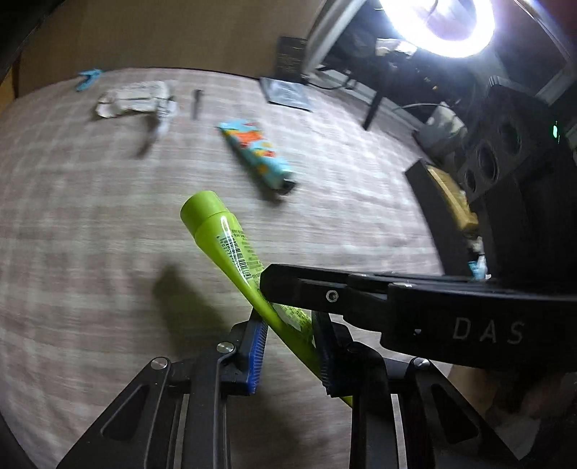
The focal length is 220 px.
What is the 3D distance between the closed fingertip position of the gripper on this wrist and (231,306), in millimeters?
47

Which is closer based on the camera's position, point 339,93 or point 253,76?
point 253,76

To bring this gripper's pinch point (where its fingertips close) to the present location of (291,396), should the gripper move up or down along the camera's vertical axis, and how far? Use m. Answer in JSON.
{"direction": "down", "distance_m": 0.083}

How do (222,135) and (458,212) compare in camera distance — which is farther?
(458,212)

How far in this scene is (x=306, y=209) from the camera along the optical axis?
0.219m

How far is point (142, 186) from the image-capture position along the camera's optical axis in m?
0.159

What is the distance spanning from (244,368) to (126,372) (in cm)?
10.7

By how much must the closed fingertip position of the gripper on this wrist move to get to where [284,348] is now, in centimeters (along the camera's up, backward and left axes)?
(-4.7, -2.3, 0.2)

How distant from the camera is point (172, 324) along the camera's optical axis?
130 mm

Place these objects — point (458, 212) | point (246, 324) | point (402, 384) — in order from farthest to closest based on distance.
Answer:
point (458, 212)
point (246, 324)
point (402, 384)

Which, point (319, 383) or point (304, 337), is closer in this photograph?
point (304, 337)

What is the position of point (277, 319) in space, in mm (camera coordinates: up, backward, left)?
(-39, -103, 4)

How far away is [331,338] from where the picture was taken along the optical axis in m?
0.087

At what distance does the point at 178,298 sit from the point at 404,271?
242 millimetres

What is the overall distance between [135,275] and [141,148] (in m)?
0.127

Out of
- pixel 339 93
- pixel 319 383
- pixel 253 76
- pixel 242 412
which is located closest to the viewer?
pixel 242 412

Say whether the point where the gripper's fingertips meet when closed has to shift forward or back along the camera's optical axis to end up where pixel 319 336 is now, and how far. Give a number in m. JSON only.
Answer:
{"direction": "back", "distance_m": 0.039}

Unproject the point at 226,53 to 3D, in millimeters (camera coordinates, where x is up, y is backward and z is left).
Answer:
(303, -254, 98)

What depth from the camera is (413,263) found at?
257 mm

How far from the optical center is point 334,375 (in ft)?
0.230

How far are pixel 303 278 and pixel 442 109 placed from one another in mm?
616

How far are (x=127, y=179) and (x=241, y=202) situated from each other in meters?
0.110

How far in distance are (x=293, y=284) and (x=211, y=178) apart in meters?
0.141

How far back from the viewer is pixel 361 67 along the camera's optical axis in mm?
387

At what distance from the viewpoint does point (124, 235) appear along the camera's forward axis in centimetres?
13.8

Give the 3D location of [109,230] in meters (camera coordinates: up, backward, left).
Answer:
(0.008, -0.133, 0.139)

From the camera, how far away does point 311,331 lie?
10.5cm
